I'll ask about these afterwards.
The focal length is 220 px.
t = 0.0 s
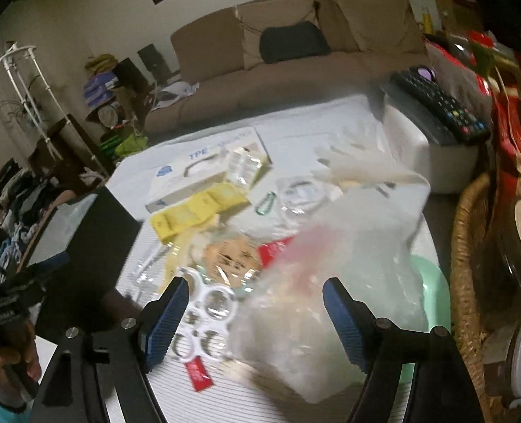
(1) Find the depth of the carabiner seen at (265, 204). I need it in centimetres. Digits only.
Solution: 32.6
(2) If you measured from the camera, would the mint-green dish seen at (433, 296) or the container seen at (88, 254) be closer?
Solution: mint-green dish
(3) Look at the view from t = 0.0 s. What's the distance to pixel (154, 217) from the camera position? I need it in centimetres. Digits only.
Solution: 30.6
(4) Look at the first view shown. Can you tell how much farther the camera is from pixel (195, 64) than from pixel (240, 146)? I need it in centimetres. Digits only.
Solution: 86.8
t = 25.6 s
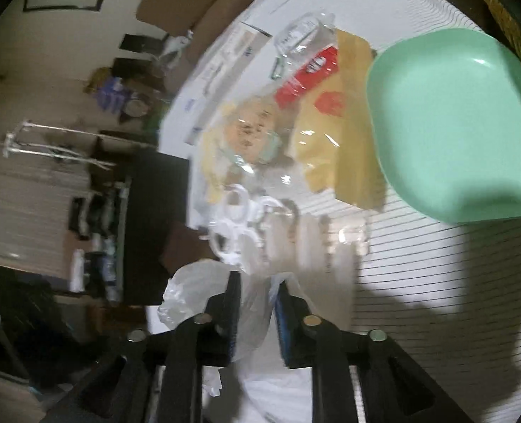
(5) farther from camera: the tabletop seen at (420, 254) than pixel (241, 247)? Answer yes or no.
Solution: No
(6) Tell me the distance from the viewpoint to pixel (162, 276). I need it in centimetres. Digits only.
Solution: 32.9
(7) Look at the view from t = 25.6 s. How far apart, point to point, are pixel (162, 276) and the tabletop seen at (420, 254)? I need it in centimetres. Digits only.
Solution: 35.5
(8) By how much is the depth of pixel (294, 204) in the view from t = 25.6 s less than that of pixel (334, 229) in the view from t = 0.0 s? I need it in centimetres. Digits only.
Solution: 2.7
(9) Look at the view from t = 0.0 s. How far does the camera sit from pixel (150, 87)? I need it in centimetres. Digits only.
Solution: 113.3
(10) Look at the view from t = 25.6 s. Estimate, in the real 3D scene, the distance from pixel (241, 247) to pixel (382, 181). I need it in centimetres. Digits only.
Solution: 14.2
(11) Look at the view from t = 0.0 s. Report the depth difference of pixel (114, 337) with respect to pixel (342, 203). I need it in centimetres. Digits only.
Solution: -16.3
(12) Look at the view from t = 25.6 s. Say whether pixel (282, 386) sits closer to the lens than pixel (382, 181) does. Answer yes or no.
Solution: No
